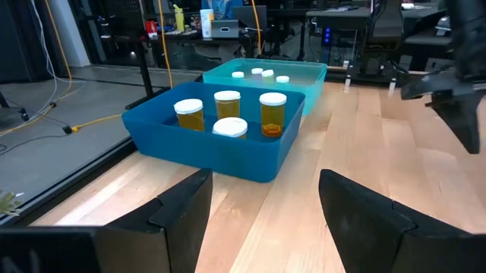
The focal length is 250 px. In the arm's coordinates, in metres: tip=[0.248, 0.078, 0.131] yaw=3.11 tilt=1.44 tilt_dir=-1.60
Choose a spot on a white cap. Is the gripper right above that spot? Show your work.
White cap: pixel (230, 126)
Where the gripper would land: below the picture
Error right in the picture ≈ -0.032 m
Error up in the picture ≈ 0.209 m
Picture right, in the arm's axes = (cos(yaw), sin(yaw)) = (cos(3.11), sin(3.11)) = (-1.000, 0.032)
Picture up, in the arm's axes = (-sin(yaw), cos(yaw)) = (-0.032, -1.000)
Move = error right × picture right + error up × picture up = -0.032 × (-1.000, 0.032) + 0.209 × (-0.032, -1.000) = (0.025, -0.210) m
Goal = tip + move = (0.248, 0.078) + (0.025, -0.210) = (0.273, -0.132) m
Length of the move = √(0.025² + (-0.210)²) = 0.211 m
Lined up (within 0.02 m)? 0.211 ≥ 0.02, so no
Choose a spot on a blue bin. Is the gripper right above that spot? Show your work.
Blue bin: pixel (248, 158)
Where the gripper would land: below the picture
Error right in the picture ≈ -0.008 m
Error up in the picture ≈ 0.176 m
Picture right, in the arm's axes = (cos(yaw), sin(yaw)) = (cos(3.11), sin(3.11)) = (-1.000, 0.032)
Picture up, in the arm's axes = (-sin(yaw), cos(yaw)) = (-0.032, -1.000)
Move = error right × picture right + error up × picture up = -0.008 × (-1.000, 0.032) + 0.176 × (-0.032, -1.000) = (0.002, -0.176) m
Goal = tip + move = (0.248, 0.078) + (0.002, -0.176) = (0.250, -0.098) m
Length of the move = √(0.002² + (-0.176)²) = 0.176 m
Lined up (within 0.02 m)? 0.176 ≥ 0.02, so no
